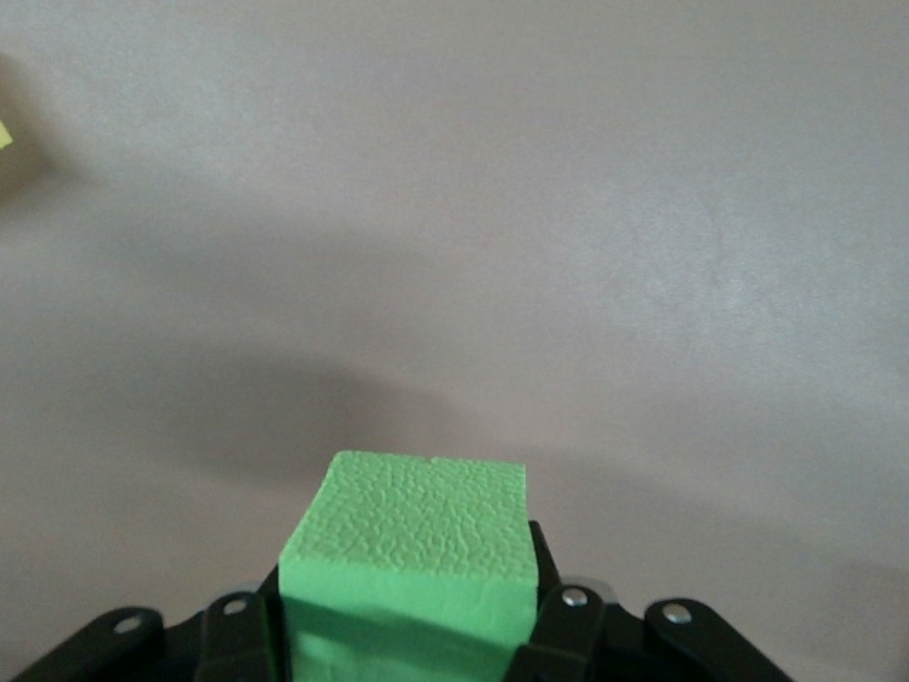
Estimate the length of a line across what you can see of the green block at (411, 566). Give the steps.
True span ~ 5.7 cm
Edges: (279, 566), (536, 566)
Span in the image = 536 - 279 = 257 px
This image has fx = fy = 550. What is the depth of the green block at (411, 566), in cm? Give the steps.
Depth = focal length * true span / span in the image = 550 * 5.7 / 257 = 12.2 cm
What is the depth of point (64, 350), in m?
0.284
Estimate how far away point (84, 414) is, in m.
0.289
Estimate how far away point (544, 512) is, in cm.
28.9
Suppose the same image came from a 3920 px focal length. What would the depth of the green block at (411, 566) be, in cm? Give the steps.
Depth = focal length * true span / span in the image = 3920 * 5.7 / 257 = 86.9 cm
